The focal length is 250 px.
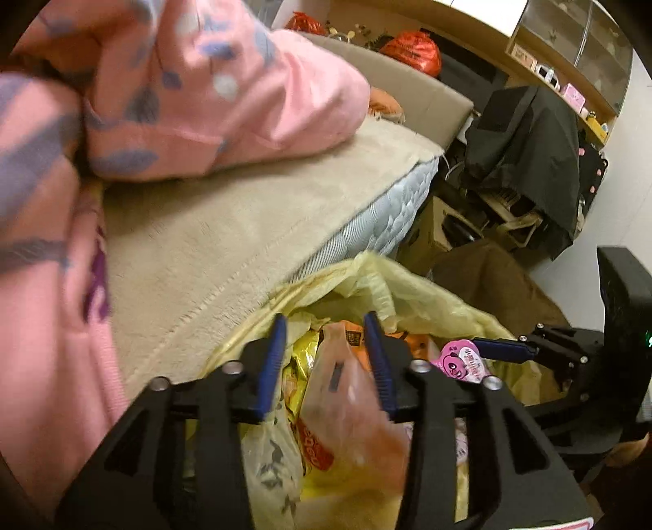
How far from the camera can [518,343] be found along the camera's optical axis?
0.477ft

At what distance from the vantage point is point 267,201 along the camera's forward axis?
0.618 ft

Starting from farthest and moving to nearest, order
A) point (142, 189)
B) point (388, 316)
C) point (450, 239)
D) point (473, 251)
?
point (450, 239)
point (473, 251)
point (388, 316)
point (142, 189)

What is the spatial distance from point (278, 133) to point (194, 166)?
0.267 ft

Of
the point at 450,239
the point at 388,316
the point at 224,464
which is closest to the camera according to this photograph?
the point at 224,464

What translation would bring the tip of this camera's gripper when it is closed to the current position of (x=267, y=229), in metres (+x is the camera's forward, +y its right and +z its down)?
(0.038, -0.038, -0.056)

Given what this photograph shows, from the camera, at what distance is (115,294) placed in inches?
3.70

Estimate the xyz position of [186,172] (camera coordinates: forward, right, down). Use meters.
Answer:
(0.142, -0.092, -0.059)

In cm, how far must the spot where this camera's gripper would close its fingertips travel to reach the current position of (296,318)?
2.3

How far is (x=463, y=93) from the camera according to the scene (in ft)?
4.31

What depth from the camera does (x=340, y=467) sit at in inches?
3.38

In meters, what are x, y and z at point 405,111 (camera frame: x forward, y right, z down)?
(1.073, 0.423, -0.765)

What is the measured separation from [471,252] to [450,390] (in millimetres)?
334

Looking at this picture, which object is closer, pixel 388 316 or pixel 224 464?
pixel 224 464

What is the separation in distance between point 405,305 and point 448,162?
1.24 m

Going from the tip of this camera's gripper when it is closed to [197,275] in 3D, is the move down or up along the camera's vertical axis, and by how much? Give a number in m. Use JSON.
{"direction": "up", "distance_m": 0.026}

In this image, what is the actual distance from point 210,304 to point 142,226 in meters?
0.07

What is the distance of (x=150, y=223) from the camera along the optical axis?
0.425 ft

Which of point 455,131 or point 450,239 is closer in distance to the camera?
point 450,239

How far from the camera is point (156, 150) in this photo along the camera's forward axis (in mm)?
110

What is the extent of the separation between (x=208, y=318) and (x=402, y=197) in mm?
361

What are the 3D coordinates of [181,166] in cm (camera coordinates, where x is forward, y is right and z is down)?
(13.4, -9.0, -6.0)

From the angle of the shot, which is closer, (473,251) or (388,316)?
(388,316)

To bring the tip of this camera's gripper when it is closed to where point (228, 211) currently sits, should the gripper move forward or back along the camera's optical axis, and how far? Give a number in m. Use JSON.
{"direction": "forward", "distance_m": 0.033}

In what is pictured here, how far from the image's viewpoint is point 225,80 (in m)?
0.12

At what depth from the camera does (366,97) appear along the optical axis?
1.160ft

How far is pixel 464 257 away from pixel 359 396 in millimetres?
316
